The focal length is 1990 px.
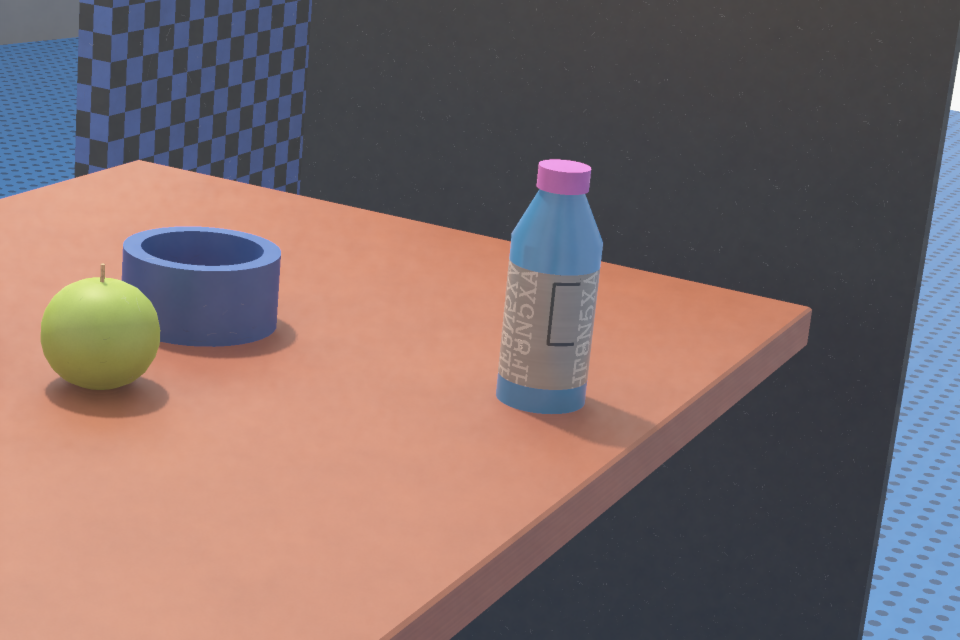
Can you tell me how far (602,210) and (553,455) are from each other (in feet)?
2.321

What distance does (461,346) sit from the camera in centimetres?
125.1

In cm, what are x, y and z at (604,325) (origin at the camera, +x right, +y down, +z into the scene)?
(8.3, 0.4, 131.9)

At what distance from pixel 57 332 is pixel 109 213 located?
0.390 meters

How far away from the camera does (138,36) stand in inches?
103.32

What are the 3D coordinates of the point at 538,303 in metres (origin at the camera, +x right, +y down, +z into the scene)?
(0.033, -0.009, 1.129)

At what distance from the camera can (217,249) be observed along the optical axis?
127.5cm

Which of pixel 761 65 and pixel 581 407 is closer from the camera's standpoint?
pixel 581 407

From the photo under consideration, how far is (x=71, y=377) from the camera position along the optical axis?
1099mm

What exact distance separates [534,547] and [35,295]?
0.430m

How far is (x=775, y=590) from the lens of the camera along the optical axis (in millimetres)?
1783

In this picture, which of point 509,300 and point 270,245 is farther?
point 270,245

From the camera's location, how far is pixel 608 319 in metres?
1.333

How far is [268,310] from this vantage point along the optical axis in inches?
48.36

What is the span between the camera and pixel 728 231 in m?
1.722

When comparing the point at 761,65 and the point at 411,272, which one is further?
the point at 761,65

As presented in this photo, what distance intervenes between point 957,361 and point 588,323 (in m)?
2.374
